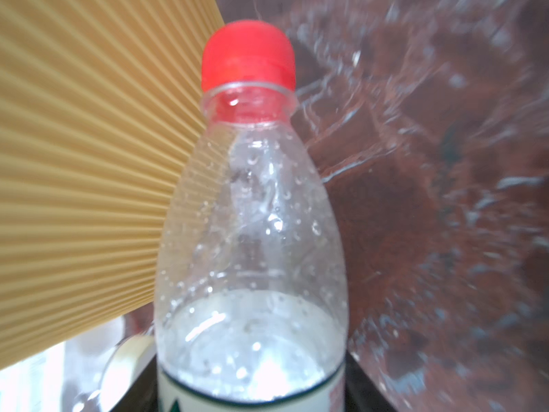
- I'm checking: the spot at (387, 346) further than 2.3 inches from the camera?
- yes
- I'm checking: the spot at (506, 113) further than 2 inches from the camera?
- yes
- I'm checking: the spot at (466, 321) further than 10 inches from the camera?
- no
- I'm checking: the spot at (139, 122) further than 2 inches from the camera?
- yes
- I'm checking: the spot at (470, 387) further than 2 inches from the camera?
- yes
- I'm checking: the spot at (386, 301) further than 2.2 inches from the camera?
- yes
